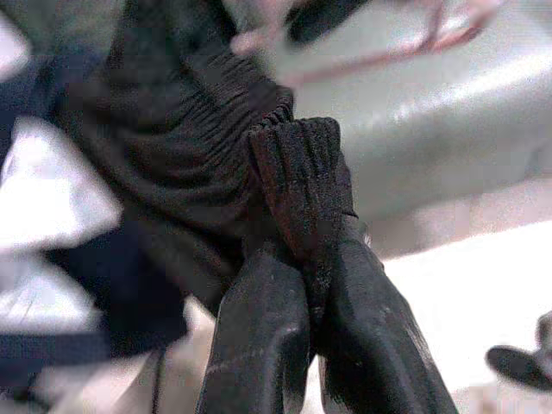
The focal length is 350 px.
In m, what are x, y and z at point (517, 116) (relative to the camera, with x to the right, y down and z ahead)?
(0.405, -0.151, 0.584)

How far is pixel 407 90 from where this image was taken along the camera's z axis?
2.021 feet

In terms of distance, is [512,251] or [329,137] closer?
[329,137]

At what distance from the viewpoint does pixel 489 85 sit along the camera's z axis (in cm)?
57.4

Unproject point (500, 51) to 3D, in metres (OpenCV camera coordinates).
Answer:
(0.380, -0.264, 0.589)

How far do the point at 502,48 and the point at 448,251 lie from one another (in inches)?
18.27

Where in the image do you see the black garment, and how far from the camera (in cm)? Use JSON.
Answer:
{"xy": [297, 168], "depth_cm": 6.8}

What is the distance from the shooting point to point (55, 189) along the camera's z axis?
0.781 ft

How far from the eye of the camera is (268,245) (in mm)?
70

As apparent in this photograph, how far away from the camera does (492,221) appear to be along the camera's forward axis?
2.810ft

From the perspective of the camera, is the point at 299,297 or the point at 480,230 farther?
the point at 480,230

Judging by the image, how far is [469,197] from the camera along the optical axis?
829 mm

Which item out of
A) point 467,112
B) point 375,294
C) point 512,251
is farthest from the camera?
point 512,251

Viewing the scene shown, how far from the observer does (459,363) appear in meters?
0.721

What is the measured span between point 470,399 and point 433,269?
0.279m

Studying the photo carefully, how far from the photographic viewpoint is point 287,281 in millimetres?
62

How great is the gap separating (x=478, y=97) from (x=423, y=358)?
2.109 ft

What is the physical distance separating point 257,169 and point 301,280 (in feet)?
0.078
